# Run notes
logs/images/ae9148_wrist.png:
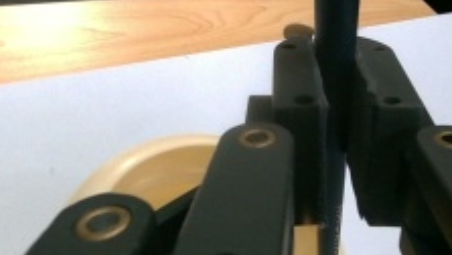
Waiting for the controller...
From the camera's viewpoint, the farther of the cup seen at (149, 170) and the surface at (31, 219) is the surface at (31, 219).
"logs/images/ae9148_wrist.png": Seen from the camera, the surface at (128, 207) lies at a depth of 6.8 cm.
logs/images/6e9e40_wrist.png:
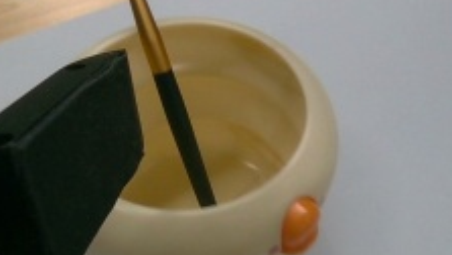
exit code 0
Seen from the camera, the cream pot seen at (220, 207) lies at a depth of 12.7 cm.
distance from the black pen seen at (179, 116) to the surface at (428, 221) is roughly 15.0 cm
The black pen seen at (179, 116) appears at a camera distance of 17.0 cm.
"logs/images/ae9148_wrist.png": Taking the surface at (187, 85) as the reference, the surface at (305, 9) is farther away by 15.2 cm.
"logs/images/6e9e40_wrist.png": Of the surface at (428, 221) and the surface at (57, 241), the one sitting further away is the surface at (428, 221).
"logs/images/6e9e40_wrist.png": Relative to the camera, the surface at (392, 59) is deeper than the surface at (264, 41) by 13.2 cm.
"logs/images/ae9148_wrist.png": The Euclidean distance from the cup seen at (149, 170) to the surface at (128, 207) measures 9.7 cm.
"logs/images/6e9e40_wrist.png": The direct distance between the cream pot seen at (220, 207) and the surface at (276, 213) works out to 1.7 cm.
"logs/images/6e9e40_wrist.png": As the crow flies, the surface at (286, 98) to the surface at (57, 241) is 12.1 cm.
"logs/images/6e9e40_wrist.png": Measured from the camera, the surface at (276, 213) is 12.9 cm away.
